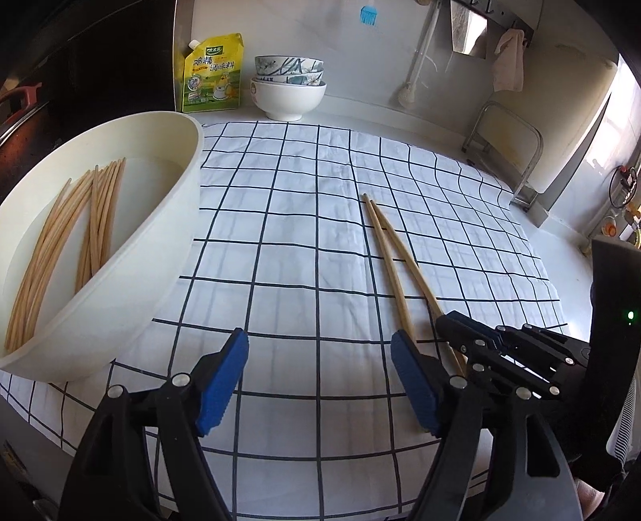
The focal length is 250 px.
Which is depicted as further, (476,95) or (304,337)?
(476,95)

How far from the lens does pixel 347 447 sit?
115 millimetres

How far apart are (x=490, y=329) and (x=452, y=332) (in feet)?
0.10

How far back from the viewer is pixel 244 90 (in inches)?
15.08

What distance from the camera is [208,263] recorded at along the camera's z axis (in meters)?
0.18

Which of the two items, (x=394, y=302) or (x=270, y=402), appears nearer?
(x=270, y=402)

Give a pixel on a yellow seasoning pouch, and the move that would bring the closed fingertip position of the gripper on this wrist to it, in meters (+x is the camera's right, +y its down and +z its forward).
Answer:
(212, 72), offset (-0.212, -0.424, 0.205)

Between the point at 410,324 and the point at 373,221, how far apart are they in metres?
0.11

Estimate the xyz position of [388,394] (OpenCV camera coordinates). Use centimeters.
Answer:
(4.4, 8.1, 14.0)

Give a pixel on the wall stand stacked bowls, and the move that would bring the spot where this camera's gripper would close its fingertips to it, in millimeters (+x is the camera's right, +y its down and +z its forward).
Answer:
(289,86), offset (-47, -314, 168)

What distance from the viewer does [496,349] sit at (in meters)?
0.12

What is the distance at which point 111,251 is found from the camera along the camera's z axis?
0.14 metres

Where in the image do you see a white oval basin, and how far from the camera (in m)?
[176, 225], 0.120 m

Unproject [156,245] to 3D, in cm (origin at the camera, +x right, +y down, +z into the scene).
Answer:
(-8.1, -1.2, 10.3)

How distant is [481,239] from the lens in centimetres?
26.3

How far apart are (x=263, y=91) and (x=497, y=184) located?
1.396ft

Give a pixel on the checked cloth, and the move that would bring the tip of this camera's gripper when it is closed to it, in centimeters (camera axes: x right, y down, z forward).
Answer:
[281,249], offset (-3.1, -5.1, 6.5)

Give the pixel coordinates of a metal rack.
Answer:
[538, 145]

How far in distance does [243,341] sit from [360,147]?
317mm

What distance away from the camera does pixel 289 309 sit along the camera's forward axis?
6.49 inches

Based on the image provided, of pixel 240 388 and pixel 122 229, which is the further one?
pixel 122 229

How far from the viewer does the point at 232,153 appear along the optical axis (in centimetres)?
27.6
